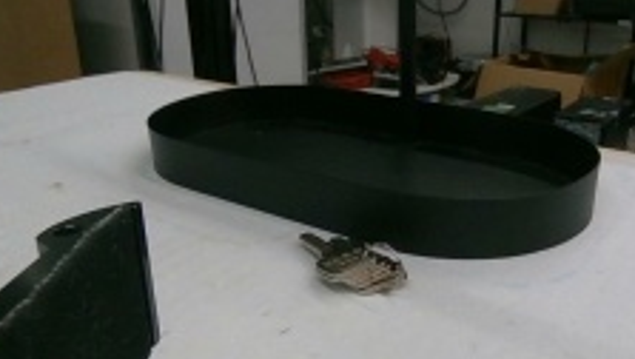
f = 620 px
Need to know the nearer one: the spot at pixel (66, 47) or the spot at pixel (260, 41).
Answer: the spot at pixel (66, 47)
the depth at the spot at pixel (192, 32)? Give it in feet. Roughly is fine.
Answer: 5 feet
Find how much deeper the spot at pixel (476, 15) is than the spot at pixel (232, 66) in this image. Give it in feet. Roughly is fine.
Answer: 6 feet
